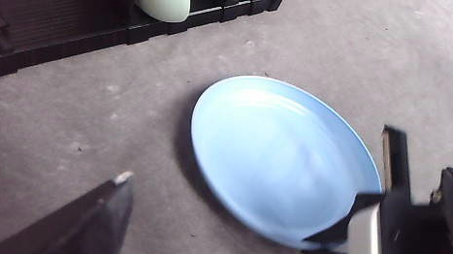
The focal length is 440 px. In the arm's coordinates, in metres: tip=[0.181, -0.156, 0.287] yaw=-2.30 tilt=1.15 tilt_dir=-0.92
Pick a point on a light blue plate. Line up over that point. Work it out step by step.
Light blue plate: at (270, 155)
Going straight down, the gripper lands: below the picture
Gap right in the picture ≈ 0.083 m
Gap up in the picture ≈ 0.187 m
Picture right, in the arm's axes = (cos(yaw), sin(yaw)) = (cos(-2.30), sin(-2.30)) = (-0.666, -0.746)
Picture up, in the arm's axes = (-sin(yaw), cos(yaw)) = (0.746, -0.666)
Move = gap right · picture right + gap up · picture up = 0.083 · (-0.666, -0.746) + 0.187 · (0.746, -0.666) = (0.084, -0.186) m
Goal = tip + move = (0.181, -0.156) + (0.084, -0.186) = (0.265, -0.342) m
Distance to move = √(0.084² + (-0.186)²) = 0.204 m
Lined up to begin with (within 0.02 m)? 0.204 ≥ 0.02, so no
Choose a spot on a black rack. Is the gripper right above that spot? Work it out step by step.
Black rack: at (48, 10)
Going straight down, the gripper lands: below the picture
Gap right in the picture ≈ -0.158 m
Gap up in the picture ≈ 0.284 m
Picture right, in the arm's axes = (cos(yaw), sin(yaw)) = (cos(-2.30), sin(-2.30)) = (-0.666, -0.746)
Picture up, in the arm's axes = (-sin(yaw), cos(yaw)) = (0.746, -0.666)
Move = gap right · picture right + gap up · picture up = -0.158 · (-0.666, -0.746) + 0.284 · (0.746, -0.666) = (0.317, -0.071) m
Goal = tip + move = (0.181, -0.156) + (0.317, -0.071) = (0.498, -0.227) m
Distance to move = √(0.317² + (-0.071)²) = 0.325 m
Lined up (within 0.02 m)? 0.325 ≥ 0.02, so no
